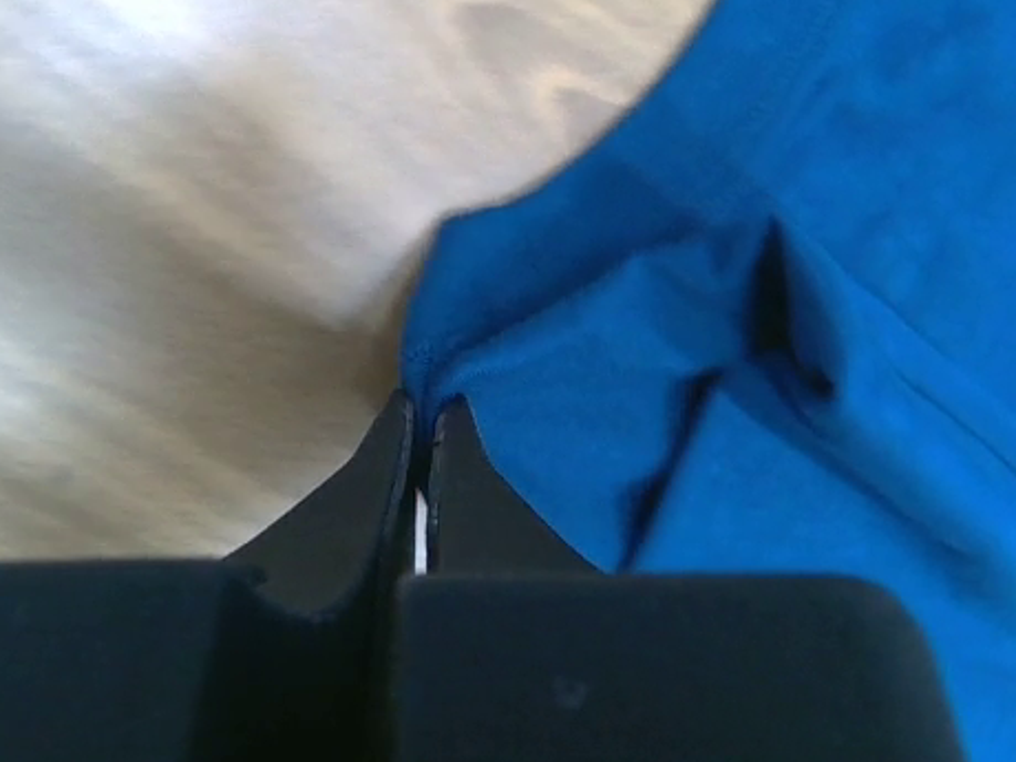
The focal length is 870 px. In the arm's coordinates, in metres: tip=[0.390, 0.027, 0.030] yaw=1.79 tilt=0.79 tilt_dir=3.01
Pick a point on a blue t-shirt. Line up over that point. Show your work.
Blue t-shirt: at (829, 319)
Where the gripper would land: (411, 399)
Gap right in the image: about 0.089 m
Gap up in the image: about 0.011 m
Image right, in the arm's axes = (cos(yaw), sin(yaw)) = (cos(1.79), sin(1.79)) = (-0.217, 0.976)
Image up, in the arm's axes = (-sin(yaw), cos(yaw)) = (-0.976, -0.217)
Move = gap right * image right + gap up * image up = 0.089 * (-0.217, 0.976) + 0.011 * (-0.976, -0.217) = (-0.030, 0.084) m
Target = tip + move = (0.390, 0.027) + (-0.030, 0.084) = (0.360, 0.111) m
Distance to move = sqrt((-0.030)^2 + 0.084^2) = 0.089 m
Already lined up (within 0.02 m)? 0.089 >= 0.02, so no
